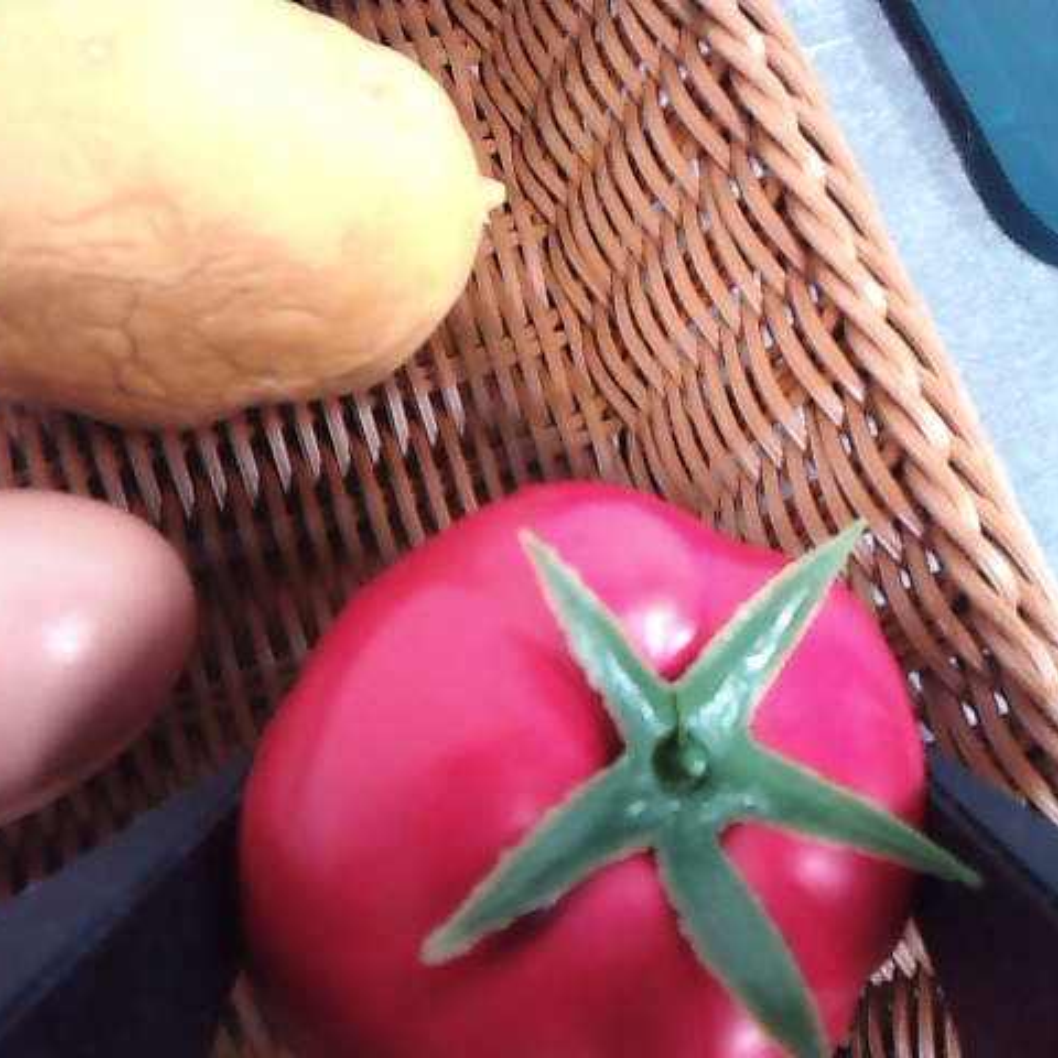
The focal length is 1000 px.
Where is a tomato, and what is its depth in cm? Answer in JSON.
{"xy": [594, 882], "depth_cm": 8.9}
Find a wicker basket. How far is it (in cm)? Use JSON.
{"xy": [792, 333], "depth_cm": 14.8}
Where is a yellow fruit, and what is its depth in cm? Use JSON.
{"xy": [153, 197], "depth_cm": 12.6}
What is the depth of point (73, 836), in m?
0.16
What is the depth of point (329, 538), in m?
0.17
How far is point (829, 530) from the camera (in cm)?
15.0
